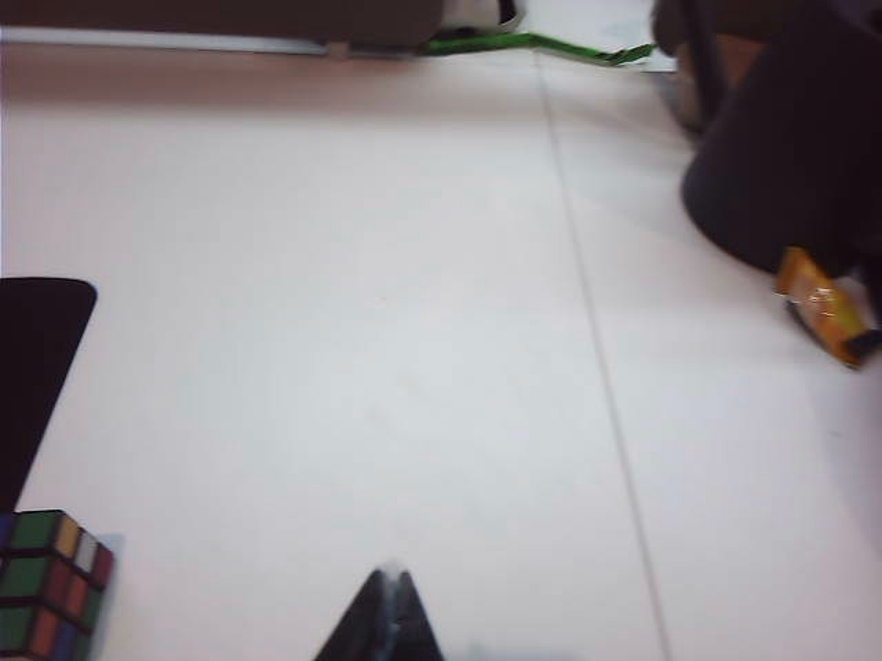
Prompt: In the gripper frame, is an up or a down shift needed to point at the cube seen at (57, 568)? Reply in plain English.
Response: Move down.

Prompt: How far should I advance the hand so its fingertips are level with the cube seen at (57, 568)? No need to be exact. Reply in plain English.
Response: The cube seen at (57, 568): 108 millimeters.

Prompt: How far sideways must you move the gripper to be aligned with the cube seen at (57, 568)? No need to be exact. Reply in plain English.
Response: About 159 millimeters to the left.

